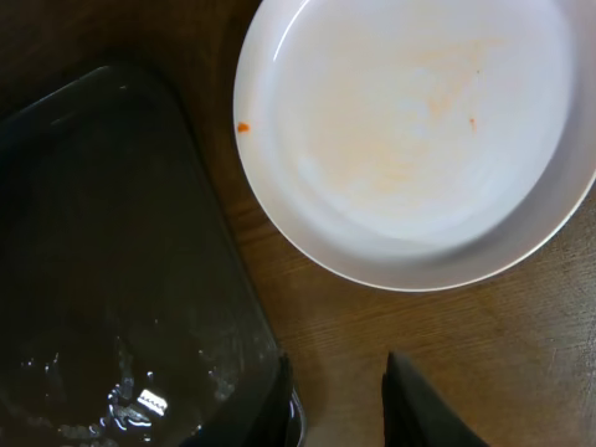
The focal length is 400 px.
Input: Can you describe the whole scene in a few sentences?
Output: A white plate with faint orange stains sits at the upper right on a dark wooden surface. To the left is a dark tray with wet, shiny patches near its lower end. Two dark gripper fingers reach in from the bottom edge.
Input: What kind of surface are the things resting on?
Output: They are resting on a brown wooden surface.
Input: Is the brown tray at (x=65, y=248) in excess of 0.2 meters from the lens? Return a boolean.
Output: true
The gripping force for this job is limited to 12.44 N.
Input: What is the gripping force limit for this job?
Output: 12.44 N
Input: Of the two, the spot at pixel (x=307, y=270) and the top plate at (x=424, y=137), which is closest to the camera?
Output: the top plate at (x=424, y=137)
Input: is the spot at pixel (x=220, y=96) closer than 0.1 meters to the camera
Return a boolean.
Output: false
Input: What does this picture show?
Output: It shows a stained white plate and a dark, wet-looking tray on a wooden surface, with gripper fingers in front.
